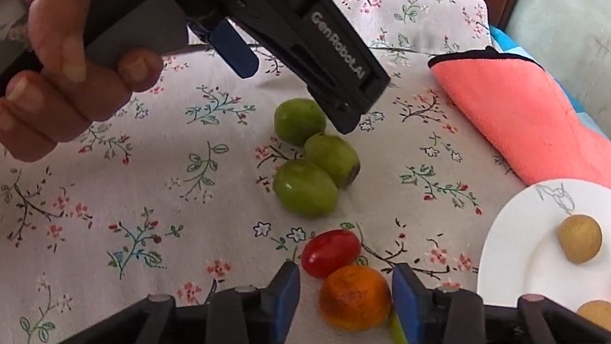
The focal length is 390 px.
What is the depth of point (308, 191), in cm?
19.9
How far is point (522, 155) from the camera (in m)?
0.26
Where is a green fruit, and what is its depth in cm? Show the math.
Pixel: (303, 188)
Edge pixels: (277, 170), (333, 210)
Apparent size = √((333 − 277)² + (210 − 170)²) = 69 px
Real size ≈ 3.5 cm
Distance from the camera = focal length × real size ÷ apparent size = 390 × 3.5 ÷ 69 = 19.8 cm
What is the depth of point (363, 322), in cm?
15.9
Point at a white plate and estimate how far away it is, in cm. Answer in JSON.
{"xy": [522, 259], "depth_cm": 20.1}
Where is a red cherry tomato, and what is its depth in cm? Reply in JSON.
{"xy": [333, 249], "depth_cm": 18.3}
